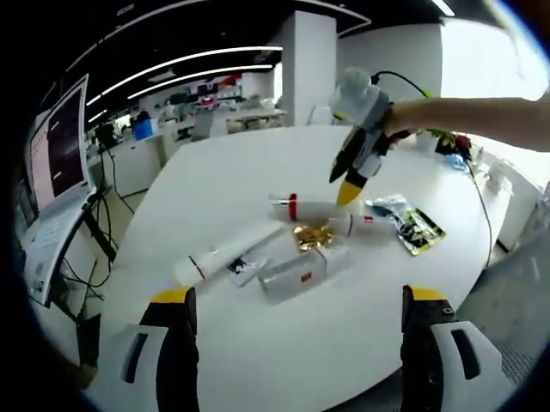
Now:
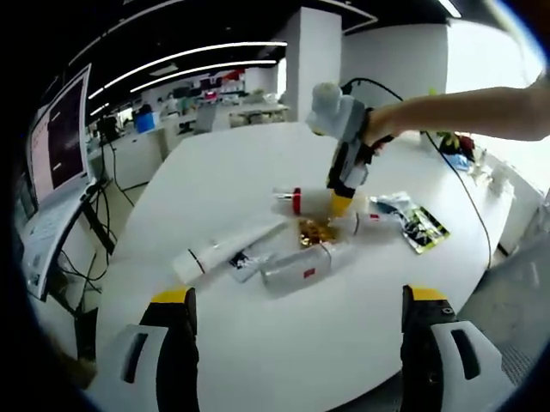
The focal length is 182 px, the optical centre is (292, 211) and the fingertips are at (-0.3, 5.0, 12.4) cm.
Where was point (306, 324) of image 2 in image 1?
[303, 326]
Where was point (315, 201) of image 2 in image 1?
[311, 206]
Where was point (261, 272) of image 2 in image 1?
[259, 278]
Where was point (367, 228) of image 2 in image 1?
[361, 231]
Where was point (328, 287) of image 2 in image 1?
[326, 290]
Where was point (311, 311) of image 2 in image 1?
[308, 314]
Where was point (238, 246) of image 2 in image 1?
[236, 252]
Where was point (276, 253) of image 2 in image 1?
[273, 259]
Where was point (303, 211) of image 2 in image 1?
[299, 217]
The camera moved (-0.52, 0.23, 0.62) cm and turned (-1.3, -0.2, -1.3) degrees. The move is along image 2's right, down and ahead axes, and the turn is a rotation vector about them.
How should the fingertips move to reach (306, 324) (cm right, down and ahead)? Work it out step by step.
Match in image 1: (303, 326)
Lens distortion: too large to triangulate
Depth ≈ 16.7 cm
Right of the camera ≈ 1.5 cm
Down from the camera ≈ 12.1 cm
Offset = (right, down, depth) - fingertips = (1.5, 12.1, 16.7) - (-0.3, 5.0, 12.4) = (1.8, 7.1, 4.3) cm
Would the fingertips close on that exact spot? no
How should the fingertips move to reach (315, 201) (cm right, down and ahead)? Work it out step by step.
Match in image 1: (311, 206)
Lens distortion: small
Without the rotation = (311, 206) rotated by (1.3, 0.2, 1.3) degrees = (312, 202)
Disparity in x = 312 - 315 = -3 px, too small to triangulate
Depth ≈ 29.7 cm
Right of the camera = (x - centre x) × depth / focal length = (315 - 292) × 29.7 / 182 = 3.8 cm
Down from the camera = (y - centre y) × depth / focal length = (201 - 211) × 29.7 / 182 = -1.6 cm
Offset = (right, down, depth) - fingertips = (3.8, -1.6, 29.7) - (-0.3, 5.0, 12.4) = (4.1, -6.6, 17.3) cm
Would the fingertips close on that exact spot? no
